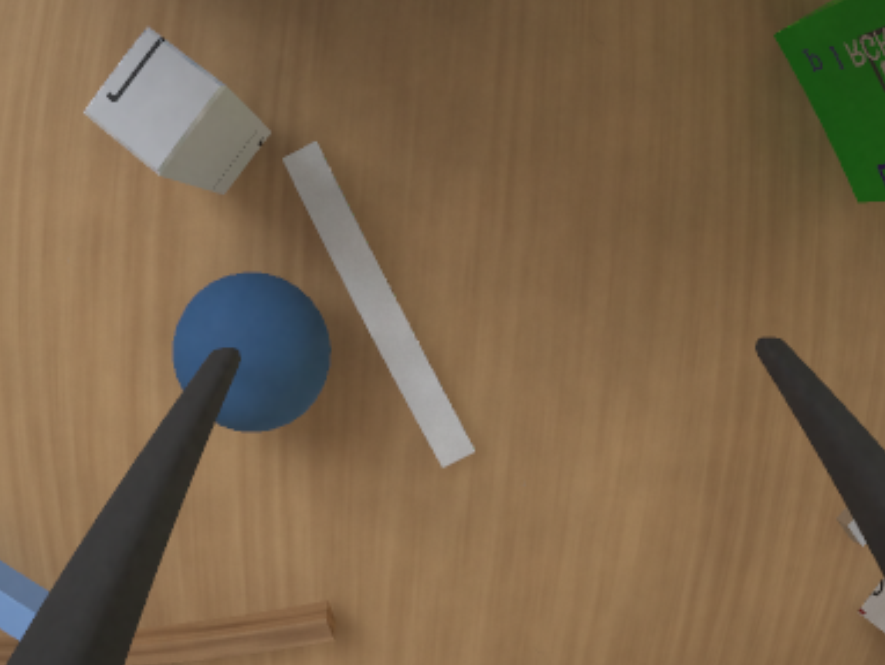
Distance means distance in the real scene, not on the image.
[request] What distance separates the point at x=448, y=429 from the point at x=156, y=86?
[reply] 5 inches
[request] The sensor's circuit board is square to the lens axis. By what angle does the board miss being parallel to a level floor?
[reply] 10°
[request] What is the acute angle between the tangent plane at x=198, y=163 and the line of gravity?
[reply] 0°
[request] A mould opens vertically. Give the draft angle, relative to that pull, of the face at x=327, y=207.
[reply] 90°
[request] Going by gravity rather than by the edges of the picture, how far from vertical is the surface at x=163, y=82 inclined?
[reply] 90°
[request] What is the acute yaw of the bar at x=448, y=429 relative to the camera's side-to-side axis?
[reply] 63°
